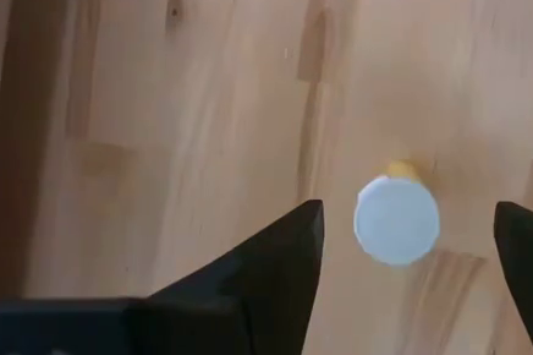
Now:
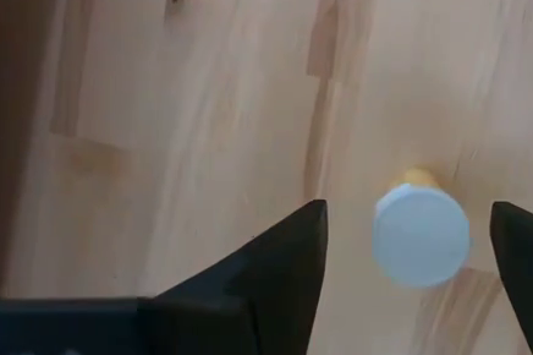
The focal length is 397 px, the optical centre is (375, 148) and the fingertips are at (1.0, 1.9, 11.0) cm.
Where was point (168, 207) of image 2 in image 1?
[174, 204]
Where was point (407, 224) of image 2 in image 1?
[383, 213]
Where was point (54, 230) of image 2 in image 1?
[70, 228]
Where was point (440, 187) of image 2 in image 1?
[418, 178]
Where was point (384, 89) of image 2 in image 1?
[369, 91]
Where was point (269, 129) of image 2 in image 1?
[265, 130]
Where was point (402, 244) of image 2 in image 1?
[380, 229]
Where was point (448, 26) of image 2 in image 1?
[426, 30]
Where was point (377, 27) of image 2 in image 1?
[360, 34]
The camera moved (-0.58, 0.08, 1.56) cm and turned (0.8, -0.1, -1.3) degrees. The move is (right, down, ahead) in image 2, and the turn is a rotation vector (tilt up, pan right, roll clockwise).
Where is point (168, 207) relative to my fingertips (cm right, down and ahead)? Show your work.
In image 1: (174, 204)
Lens distortion: small
Without the rotation = (174, 204) rotated by (-0.8, 0.1, 1.3) degrees = (173, 205)
Parallax in x = 173 − 168 = 5 px, too small to triangulate
Depth ≈ 17.1 cm
Right of the camera = (x − centre x) × depth ÷ focal length = (168 − 375) × 17.1 ÷ 397 = -8.9 cm
Down from the camera = (y − centre y) × depth ÷ focal length = (207 − 148) × 17.1 ÷ 397 = 2.5 cm
From the fingertips = (right, down, depth) − fingertips = (-8.9, 2.5, 17.1) − (1.0, 1.9, 11.0) = (-9.9, 0.6, 6.1) cm
Is that point where the fingertips would close? no
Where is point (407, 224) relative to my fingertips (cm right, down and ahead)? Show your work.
In image 1: (383, 213)
Lens distortion: small
Without the rotation = (383, 213) rotated by (-0.8, 0.1, 1.3) degrees = (382, 219)
Parallax in x = 382 − 407 = -25 px
Pixels from centre = 382 − 375 = 7 px
Depth = (focal length × move right − pixels from centre × move ahead) ÷ parallax = (397 × (-0.58) − 7 × 1.56) ÷ (-25) = (-230.26 − 10.92) ÷ (-25) = -241.18 ÷ (-25) = 9.6 cm
Right of the camera = (x − centre x) × depth ÷ focal length = (407 − 375) × 9.6 ÷ 397 = 0.8 cm
Down from the camera = (y − centre y) × depth ÷ focal length = (224 − 148) × 9.6 ÷ 397 = 1.8 cm
From the fingertips = (right, down, depth) − fingertips = (0.8, 1.8, 9.6) − (1.0, 1.9, 11.0) = (-0.2, -0.1, -1.4) cm
Is that point where the fingertips would close? yes
